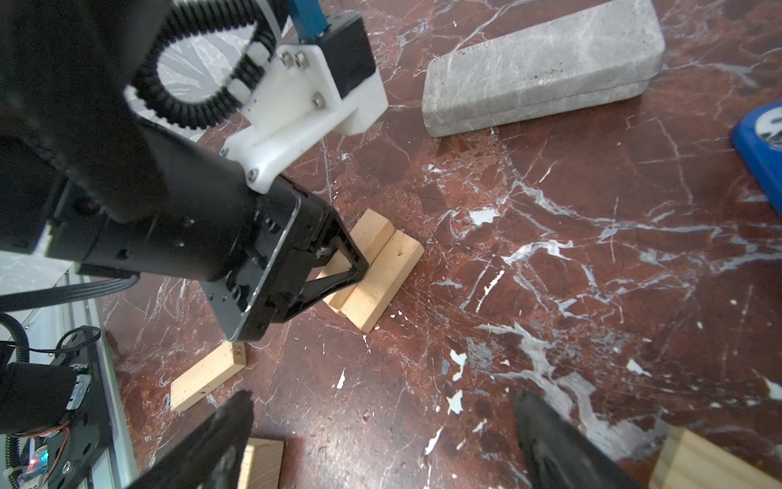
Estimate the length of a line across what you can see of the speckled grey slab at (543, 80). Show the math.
True size ≈ 7.2 cm
Opposite edges: (528, 27), (554, 114)
Apparent size = sqrt((554 - 528)^2 + (114 - 27)^2) = 91 px
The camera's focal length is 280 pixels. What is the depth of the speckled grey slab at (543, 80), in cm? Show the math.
Distance from the camera = focal length * true size / apparent size = 280 * 7.2 / 91 = 22.2 cm
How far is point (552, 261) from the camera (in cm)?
17.9
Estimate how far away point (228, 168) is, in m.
0.12
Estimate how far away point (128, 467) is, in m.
0.26
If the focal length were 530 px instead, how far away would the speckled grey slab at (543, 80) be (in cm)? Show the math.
Distance from the camera = focal length * true size / apparent size = 530 * 7.2 / 91 = 41.9 cm
